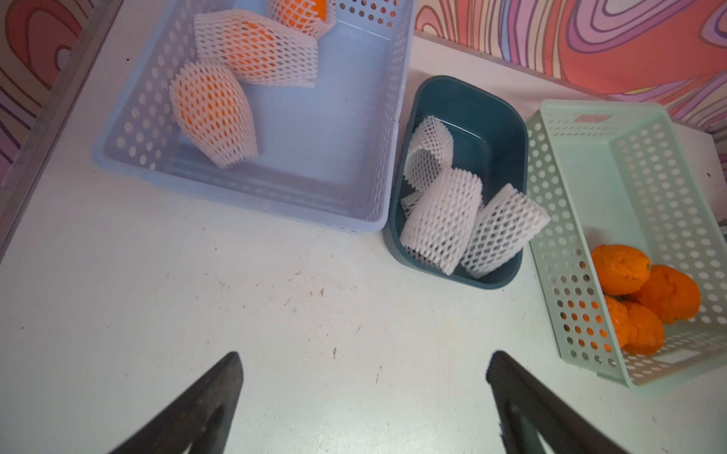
- How far is it, along the gripper's heading, from the fingertips to the light blue basket seen at (319,175)?
- Approx. 25.6 cm
- Is the dark blue bin seen at (485,125) positioned less than 70 cm from the arm's fingertips?
- Yes
- Is the light blue basket seen at (319,175) on the left or right of the gripper as seen in the photo?
- Left
